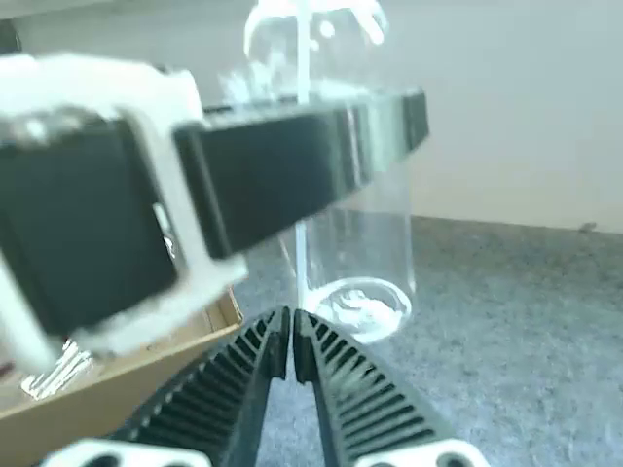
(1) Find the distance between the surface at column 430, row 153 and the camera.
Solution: about 434 mm
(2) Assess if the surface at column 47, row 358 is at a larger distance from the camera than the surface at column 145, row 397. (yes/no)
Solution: no
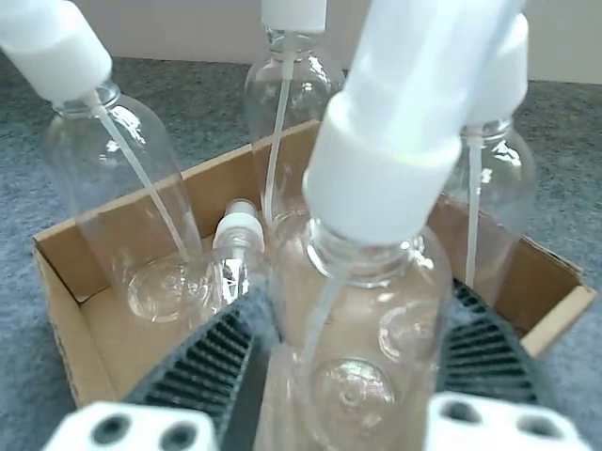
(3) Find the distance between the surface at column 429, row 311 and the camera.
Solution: about 98 mm
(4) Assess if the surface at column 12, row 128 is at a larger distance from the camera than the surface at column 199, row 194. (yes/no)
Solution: yes
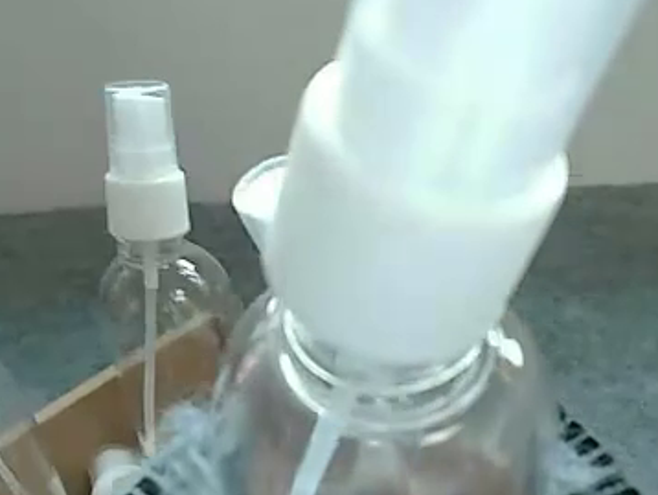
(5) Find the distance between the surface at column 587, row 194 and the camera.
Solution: about 435 mm
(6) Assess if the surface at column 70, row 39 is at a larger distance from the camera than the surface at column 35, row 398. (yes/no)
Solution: yes
